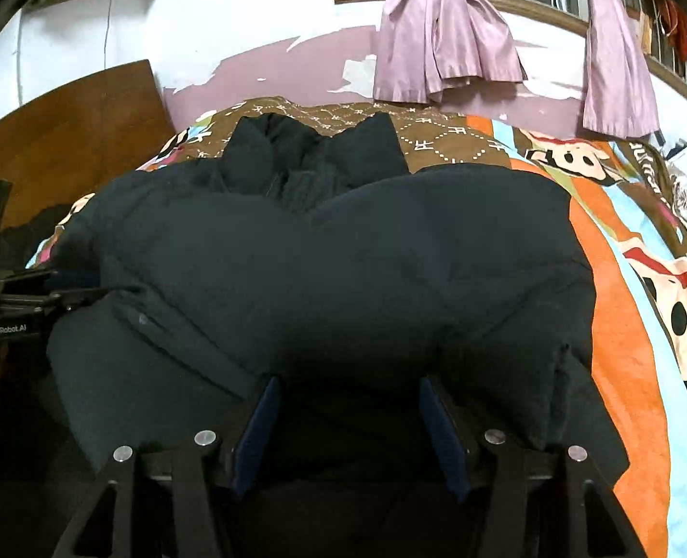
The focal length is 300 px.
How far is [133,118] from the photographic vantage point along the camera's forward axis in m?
0.87

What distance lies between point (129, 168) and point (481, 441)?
1.34m

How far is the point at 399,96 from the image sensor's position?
83.8cm

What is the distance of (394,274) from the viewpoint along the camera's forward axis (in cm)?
12.5

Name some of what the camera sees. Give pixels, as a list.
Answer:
- colourful cartoon blanket [654, 307]
- wooden headboard [66, 129]

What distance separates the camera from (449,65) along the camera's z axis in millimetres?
688

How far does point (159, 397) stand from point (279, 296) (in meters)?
0.07

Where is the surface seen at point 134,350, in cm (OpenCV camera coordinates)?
(-10.0, 3.1, 11.3)

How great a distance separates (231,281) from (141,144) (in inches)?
50.91

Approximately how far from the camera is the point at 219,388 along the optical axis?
10.9cm

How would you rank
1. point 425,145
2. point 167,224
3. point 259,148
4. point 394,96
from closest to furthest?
point 167,224
point 259,148
point 425,145
point 394,96

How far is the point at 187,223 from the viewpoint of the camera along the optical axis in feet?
0.53

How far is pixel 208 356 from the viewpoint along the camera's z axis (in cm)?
11.6

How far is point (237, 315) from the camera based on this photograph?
4.70 inches

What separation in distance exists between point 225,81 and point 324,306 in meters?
1.29

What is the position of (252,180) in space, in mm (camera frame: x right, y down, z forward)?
(-101, -111, 308)

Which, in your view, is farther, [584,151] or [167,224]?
[584,151]

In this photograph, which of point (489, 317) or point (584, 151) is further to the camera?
point (584, 151)
